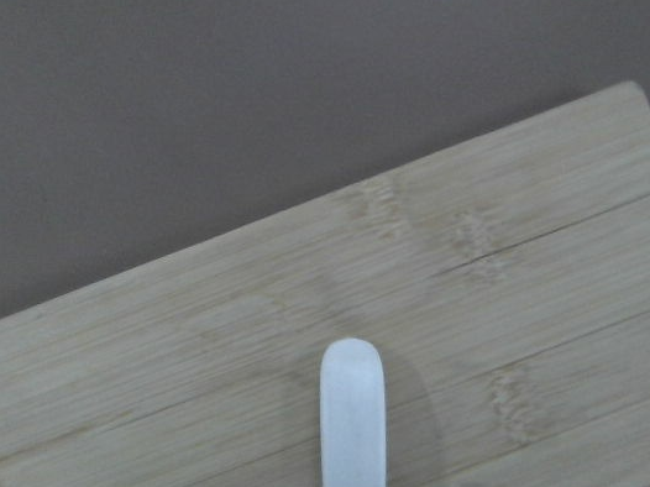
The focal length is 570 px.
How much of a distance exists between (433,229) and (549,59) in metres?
0.071

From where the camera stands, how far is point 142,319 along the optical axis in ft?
0.549

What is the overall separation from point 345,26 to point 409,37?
0.84 inches

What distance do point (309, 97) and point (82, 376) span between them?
0.358 feet

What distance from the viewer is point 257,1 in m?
0.190

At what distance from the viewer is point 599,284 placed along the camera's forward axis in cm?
16.3

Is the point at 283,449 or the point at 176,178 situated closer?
the point at 283,449

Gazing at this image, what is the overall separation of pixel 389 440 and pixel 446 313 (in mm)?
39

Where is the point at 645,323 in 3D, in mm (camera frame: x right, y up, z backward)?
(91, -23, -161)

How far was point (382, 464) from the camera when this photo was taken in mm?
145

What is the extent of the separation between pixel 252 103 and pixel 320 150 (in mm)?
27

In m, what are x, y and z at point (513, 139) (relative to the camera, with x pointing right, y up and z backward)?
(0.055, 0.031, -0.168)

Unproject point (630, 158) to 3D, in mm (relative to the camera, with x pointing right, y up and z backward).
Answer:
(89, 25, -167)

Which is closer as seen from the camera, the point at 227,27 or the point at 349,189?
the point at 349,189

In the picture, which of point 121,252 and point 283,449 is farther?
point 121,252

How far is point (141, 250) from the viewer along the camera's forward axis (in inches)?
7.22

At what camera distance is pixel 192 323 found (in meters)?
0.166

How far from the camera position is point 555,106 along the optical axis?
0.183 metres

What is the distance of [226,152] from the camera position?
18.5 centimetres

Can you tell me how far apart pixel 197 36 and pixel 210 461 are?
5.22 inches

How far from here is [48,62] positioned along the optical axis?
191mm
